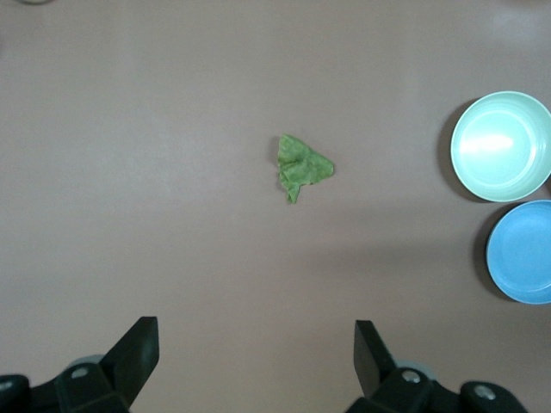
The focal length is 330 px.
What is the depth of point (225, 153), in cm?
61.8
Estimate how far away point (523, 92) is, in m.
0.62
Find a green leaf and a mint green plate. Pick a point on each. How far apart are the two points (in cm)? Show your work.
Green leaf: at (303, 167), depth ≈ 60.6 cm
Mint green plate: at (502, 135), depth ≈ 61.5 cm
Gap in the image plane ≈ 37.6 cm
Depth gap = 61.5 - 60.6 = 0.9 cm
Distance = √(gap in the image plane² + depth gap²) = √(37.6² + 0.9²) = 37.6 cm
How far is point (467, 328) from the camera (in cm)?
65.2
